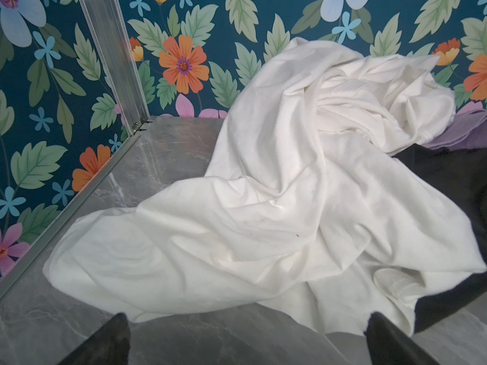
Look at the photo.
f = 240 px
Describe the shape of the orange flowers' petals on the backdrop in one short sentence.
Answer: The petals are rounded and spread outward from the flower's center.
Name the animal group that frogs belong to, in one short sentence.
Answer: Frogs are amphibians.
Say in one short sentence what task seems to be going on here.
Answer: A robot or hand-held gripper seems to be handling laundry, perhaps to sort or fold it.
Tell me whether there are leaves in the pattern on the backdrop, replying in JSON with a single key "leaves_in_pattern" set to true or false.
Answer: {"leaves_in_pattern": true}
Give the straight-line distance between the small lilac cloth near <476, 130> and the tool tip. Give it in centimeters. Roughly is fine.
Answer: 26 cm
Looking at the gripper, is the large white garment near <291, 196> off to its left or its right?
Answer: Right
